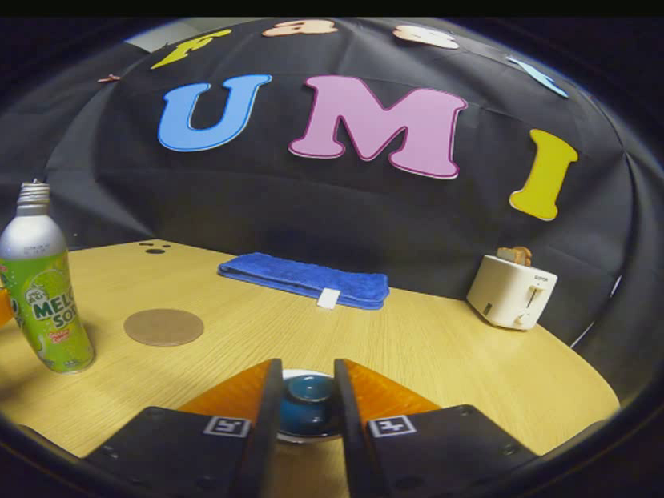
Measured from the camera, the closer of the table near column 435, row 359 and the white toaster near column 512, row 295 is the table.
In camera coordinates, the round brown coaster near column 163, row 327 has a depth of 235 mm.
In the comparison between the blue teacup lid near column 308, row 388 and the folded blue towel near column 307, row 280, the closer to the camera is the blue teacup lid.
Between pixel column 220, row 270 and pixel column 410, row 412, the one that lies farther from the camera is pixel column 220, row 270.
